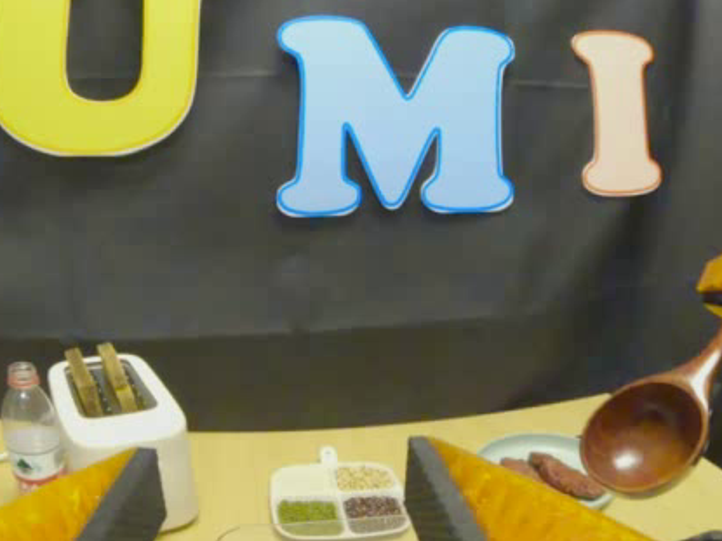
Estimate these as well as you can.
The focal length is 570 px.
| more distant of the spot at [251, 183] / the spot at [667, 239] | spot at [667, 239] |
| the spot at [595, 166] camera range (inches) | 34.2 |
| farther from camera (the spot at [338, 420] vs the spot at [590, 493]) | spot at [338, 420] |
| sensor-to-spot at [39, 110] distance (inches) | 25.4 |
| camera range to the spot at [569, 54] (inches) | 32.2 |
